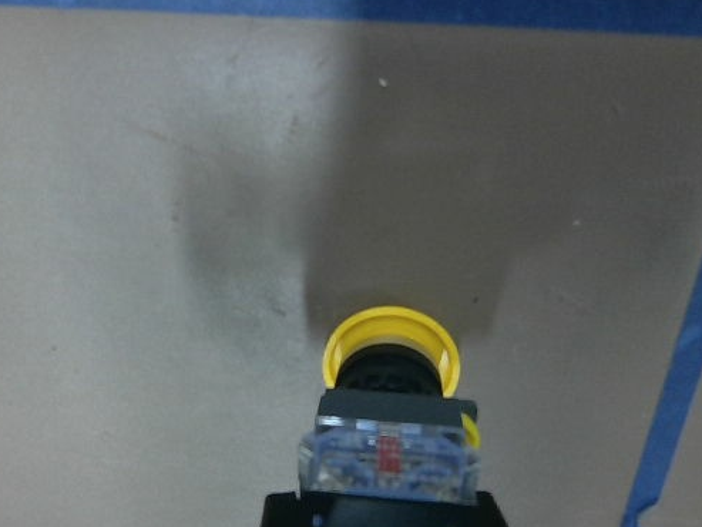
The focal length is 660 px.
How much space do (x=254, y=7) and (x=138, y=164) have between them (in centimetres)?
4.9

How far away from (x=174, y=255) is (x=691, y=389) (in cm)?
15.6

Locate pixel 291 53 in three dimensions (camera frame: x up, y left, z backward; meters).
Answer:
(0.050, 0.014, -0.159)

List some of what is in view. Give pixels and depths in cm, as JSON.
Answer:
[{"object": "button", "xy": [388, 378], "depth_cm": 16.1}]

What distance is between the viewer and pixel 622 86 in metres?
0.16

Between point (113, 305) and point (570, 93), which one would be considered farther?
point (113, 305)

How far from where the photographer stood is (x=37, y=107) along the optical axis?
0.16m

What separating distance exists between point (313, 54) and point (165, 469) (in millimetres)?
137

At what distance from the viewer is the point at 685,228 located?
17.9 centimetres

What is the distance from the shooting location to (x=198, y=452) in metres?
0.21

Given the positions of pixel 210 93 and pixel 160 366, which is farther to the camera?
pixel 160 366

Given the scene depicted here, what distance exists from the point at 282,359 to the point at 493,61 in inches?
3.89

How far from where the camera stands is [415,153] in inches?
6.66

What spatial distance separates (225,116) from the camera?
16.5cm

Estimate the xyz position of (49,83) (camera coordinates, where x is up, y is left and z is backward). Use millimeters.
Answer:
(44, 74, -160)

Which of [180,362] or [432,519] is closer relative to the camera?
[432,519]

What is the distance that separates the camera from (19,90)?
161 millimetres

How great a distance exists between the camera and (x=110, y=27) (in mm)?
156
